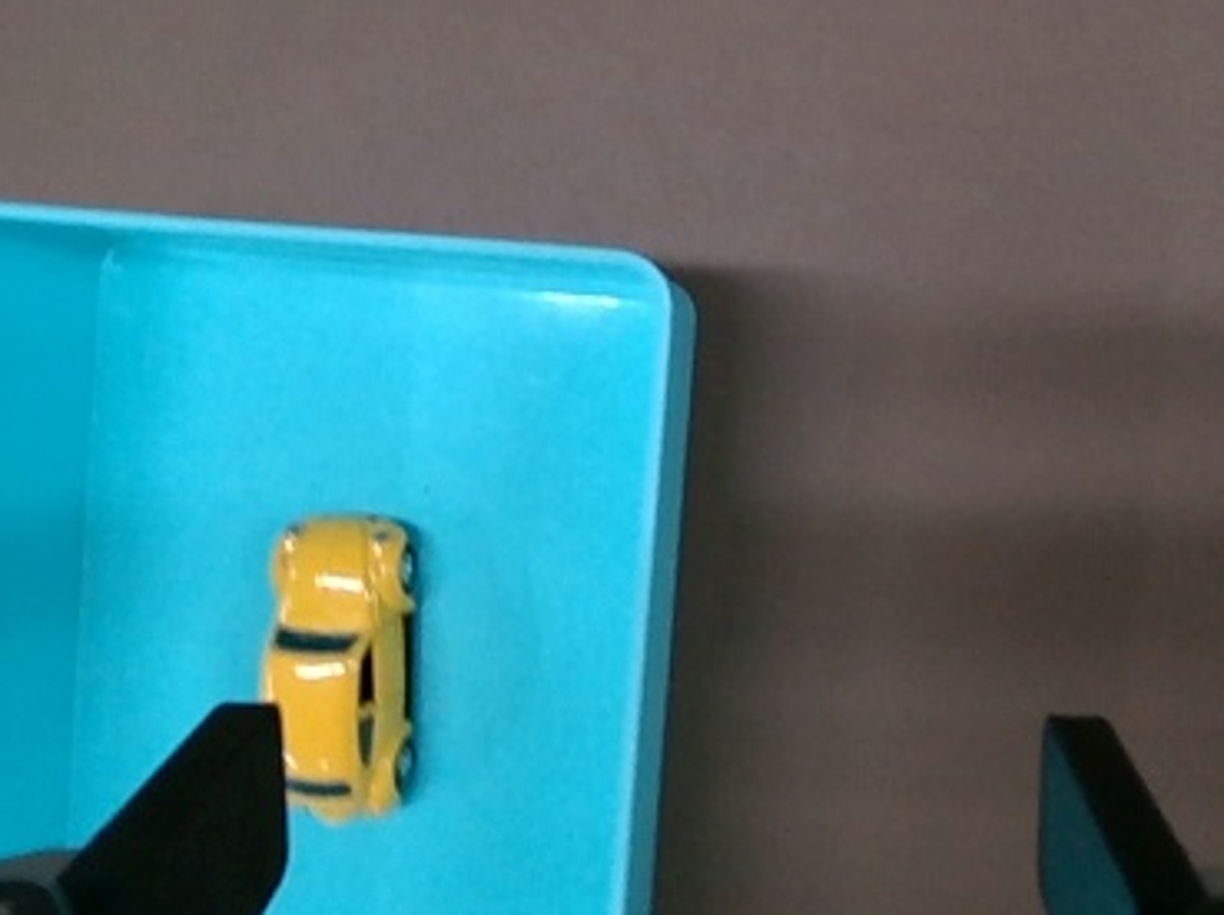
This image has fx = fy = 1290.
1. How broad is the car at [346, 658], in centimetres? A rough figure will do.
5 cm
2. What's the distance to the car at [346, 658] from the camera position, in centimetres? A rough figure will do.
42 cm
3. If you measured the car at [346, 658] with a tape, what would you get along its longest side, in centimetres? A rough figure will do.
10 cm
